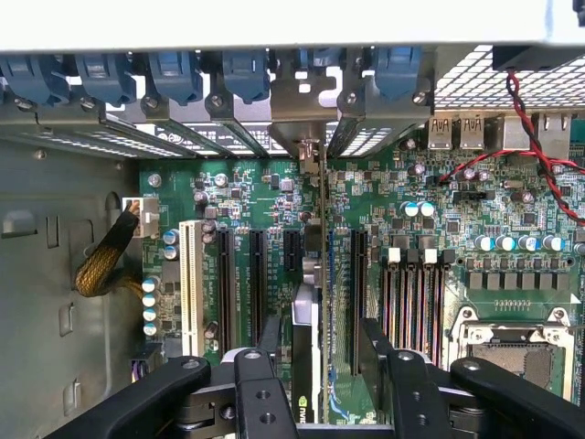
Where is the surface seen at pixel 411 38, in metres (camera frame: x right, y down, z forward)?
(0.023, -0.035, 0.067)

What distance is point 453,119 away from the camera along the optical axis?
0.642 feet

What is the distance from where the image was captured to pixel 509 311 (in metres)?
0.219

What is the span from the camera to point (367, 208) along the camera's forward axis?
0.218 meters

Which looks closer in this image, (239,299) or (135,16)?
(135,16)

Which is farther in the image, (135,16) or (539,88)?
(539,88)

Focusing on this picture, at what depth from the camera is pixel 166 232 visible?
219 millimetres

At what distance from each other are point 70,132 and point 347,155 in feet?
0.435

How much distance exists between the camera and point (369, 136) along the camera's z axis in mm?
139

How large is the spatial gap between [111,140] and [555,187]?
6.37 inches

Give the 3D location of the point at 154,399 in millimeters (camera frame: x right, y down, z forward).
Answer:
(-32, 41, 84)

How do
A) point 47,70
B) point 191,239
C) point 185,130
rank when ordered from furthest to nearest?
point 191,239 → point 185,130 → point 47,70

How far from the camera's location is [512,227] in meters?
0.216

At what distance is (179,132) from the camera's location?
0.137 metres

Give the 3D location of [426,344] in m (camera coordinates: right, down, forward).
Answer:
(0.083, 0.075, 0.221)

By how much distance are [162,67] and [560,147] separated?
19.5 cm

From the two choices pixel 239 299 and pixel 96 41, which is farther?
pixel 239 299

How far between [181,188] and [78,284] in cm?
8.3

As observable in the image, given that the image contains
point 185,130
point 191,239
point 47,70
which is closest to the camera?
point 47,70

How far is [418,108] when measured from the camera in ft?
0.355

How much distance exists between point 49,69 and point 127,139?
1.81 inches

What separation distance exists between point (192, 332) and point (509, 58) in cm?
20.2

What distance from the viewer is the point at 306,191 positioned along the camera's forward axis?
21.9 centimetres
